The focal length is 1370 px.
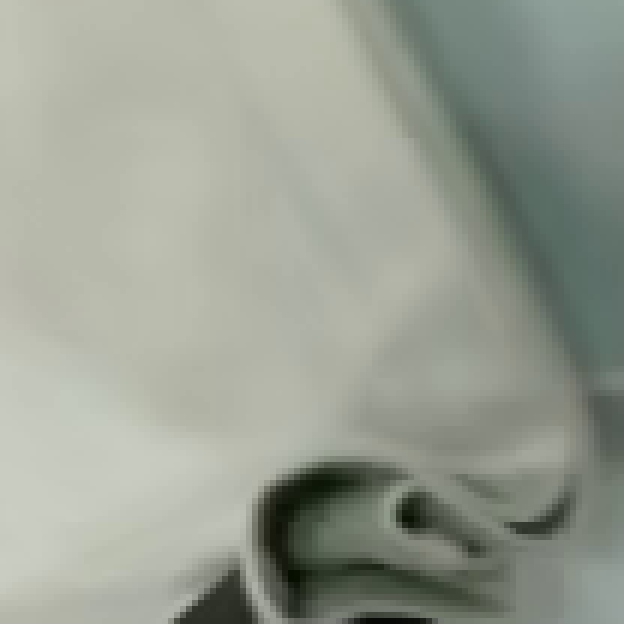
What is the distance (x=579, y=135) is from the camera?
136 mm

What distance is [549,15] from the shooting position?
0.129 m

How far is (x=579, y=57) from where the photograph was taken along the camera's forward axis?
130 millimetres

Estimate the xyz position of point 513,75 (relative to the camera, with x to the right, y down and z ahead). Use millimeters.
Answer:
(20, -23, 135)

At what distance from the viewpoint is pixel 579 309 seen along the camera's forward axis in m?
0.149

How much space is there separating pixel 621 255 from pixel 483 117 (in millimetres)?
20

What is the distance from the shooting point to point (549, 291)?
5.88 inches

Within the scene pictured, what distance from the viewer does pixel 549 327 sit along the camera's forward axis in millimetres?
152

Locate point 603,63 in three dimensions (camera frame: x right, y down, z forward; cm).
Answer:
(2.7, -2.3, 12.9)

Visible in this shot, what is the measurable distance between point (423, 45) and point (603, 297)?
1.30 inches

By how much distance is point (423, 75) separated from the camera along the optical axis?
5.52 inches

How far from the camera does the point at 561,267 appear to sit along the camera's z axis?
147mm

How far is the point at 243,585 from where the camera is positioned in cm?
17.4

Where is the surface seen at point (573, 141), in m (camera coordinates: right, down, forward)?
(0.026, -0.017, 0.136)
